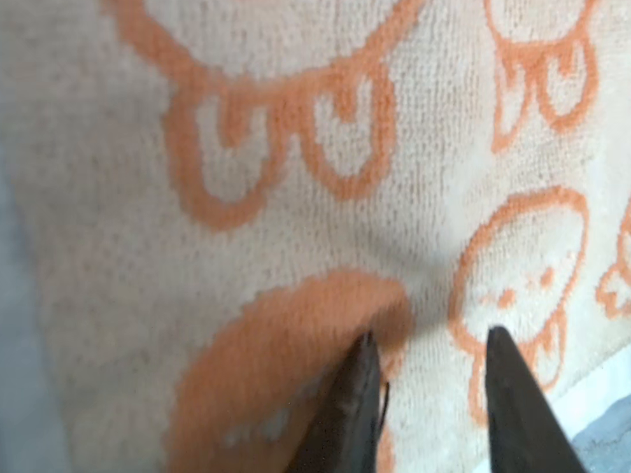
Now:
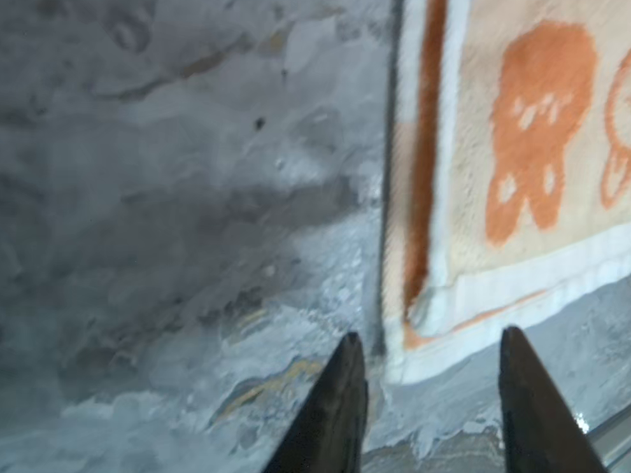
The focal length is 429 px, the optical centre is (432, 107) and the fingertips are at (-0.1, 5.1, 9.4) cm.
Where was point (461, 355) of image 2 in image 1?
out of view
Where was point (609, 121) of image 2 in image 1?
[460, 332]
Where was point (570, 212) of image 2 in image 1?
[419, 467]
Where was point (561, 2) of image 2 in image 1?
[296, 249]
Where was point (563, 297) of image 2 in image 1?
out of view
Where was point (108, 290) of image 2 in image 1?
out of view
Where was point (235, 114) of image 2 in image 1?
out of view
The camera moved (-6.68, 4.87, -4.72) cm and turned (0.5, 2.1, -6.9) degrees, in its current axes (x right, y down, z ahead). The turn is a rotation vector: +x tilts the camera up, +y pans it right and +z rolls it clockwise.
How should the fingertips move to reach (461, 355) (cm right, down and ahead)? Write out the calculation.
Match in image 1: out of view, so can't triangulate
Depth by eye ≈ 14.3 cm
Right of the camera ≈ 1.0 cm
Down from the camera ≈ 7.7 cm
Offset = (right, down, depth) − fingertips = (1.0, 7.7, 14.3) − (-0.1, 5.1, 9.4) = (1.1, 2.6, 4.9) cm
Would the fingertips close on that exact spot? no
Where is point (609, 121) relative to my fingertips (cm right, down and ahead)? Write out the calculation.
Match in image 1: (460, 332)
Lens distortion: small
Corrected for the turn = (460, 332) rotated by (-0.5, -2.1, 6.9) degrees = (417, 337)
Disparity in y = 337 − 121 = 216 px
Pixels from centre = 337 − 107 = 230 px
Depth = (focal length × move down − pixels from centre × move ahead) / disparity = (429 × 4.87 − 230 × (-4.72)) / 216 = (2089.23 − (-1085.6)) / 216 = 3174.83 / 216 = 14.7 cm
Right of the camera = (x − centre x) × depth / focal length = (609 − 432) × 14.7 / 429 = 6.1 cm
Down from the camera = (y − centre y) × depth / focal length = (121 − 107) × 14.7 / 429 = 0.5 cm
Offset = (right, down, depth) − fingertips = (6.1, 0.5, 14.7) − (-0.1, 5.1, 9.4) = (6.2, -4.6, 5.3) cm
Would the fingertips close on that exact spot? no
